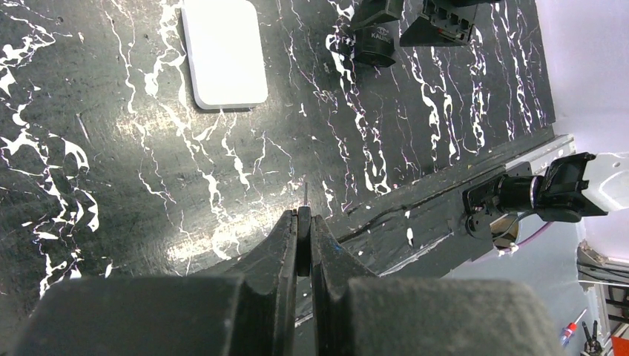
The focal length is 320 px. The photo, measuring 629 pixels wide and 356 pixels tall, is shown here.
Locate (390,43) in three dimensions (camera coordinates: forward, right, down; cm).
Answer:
(40.9, 10.5, -17.6)

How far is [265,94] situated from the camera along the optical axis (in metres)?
0.328

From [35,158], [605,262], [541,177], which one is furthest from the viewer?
[605,262]

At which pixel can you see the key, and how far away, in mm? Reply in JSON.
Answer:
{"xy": [303, 240], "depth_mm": 115}

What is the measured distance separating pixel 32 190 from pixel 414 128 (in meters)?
0.438

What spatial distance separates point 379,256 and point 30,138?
0.388m

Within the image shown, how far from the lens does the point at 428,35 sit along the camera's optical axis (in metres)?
0.383

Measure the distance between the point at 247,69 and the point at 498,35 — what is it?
50.5cm

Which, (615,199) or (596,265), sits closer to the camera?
(615,199)

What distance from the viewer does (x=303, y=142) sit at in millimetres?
375

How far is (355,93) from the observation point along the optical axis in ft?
1.356

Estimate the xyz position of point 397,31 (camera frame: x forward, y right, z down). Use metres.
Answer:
(0.451, 0.125, -0.212)

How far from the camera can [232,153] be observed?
334 millimetres

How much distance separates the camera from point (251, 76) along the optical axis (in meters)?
0.321

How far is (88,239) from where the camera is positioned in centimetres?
27.1

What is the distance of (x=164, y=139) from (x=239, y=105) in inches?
3.10

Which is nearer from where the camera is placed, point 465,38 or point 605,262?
point 465,38

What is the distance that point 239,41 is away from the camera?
0.316 meters
